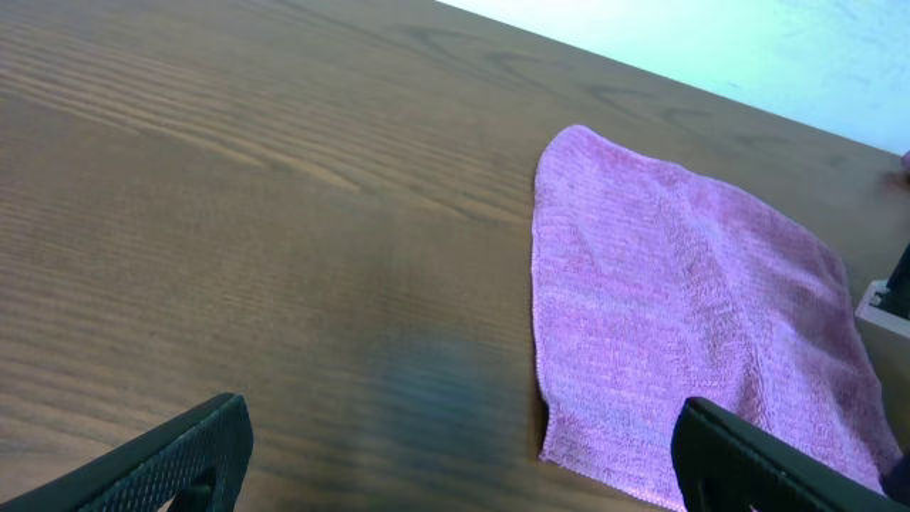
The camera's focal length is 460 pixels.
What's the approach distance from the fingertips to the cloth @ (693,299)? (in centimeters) 21.2 centimeters
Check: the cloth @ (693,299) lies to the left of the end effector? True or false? false
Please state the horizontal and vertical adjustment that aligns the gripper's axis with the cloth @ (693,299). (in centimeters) 16.9 centimeters to the right and 10.0 centimeters down
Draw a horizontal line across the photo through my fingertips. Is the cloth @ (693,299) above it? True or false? true
